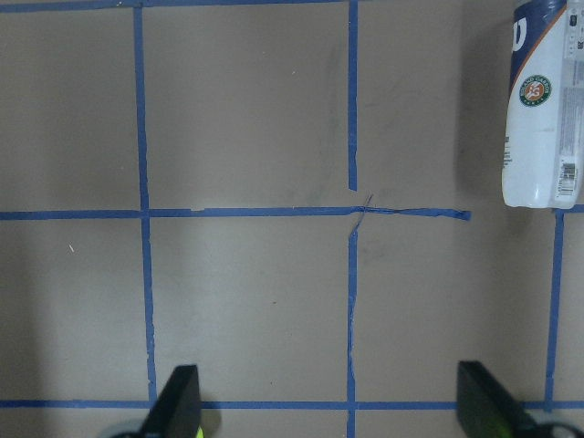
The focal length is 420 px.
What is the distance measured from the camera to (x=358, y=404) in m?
0.518

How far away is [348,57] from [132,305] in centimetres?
38.6

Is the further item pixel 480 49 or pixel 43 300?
pixel 43 300

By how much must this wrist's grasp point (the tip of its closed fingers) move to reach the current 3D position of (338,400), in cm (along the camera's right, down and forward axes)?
(4.3, 16.2, 35.8)

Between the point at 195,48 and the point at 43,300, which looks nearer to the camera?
the point at 195,48

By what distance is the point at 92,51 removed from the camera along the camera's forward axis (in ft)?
1.583

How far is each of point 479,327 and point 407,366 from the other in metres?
0.098

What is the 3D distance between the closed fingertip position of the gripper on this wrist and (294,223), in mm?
341

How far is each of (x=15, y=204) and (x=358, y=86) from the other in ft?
1.401

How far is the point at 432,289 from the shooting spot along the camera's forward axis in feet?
1.644

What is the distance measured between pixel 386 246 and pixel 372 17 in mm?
259

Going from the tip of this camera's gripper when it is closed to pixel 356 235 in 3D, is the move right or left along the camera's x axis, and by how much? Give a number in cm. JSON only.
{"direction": "right", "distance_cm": 6.2}

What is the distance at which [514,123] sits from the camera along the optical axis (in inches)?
16.97

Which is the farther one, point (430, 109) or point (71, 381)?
point (71, 381)

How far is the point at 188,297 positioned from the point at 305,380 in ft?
0.574

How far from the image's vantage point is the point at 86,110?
1.607 ft

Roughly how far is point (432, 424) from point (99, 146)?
0.521 metres

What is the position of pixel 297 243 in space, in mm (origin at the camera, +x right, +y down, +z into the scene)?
(6, 27, 500)

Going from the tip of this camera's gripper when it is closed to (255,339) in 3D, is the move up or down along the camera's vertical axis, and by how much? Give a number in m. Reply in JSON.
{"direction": "down", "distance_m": 0.087}

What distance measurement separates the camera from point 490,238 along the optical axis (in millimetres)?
493

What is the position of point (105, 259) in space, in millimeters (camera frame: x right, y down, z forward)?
(-225, 47, 507)

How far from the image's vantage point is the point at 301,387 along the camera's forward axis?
0.518m

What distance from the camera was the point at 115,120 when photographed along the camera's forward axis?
1.608 feet

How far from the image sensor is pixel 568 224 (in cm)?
48.9

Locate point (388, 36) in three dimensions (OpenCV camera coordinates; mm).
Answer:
(106, -205, 473)
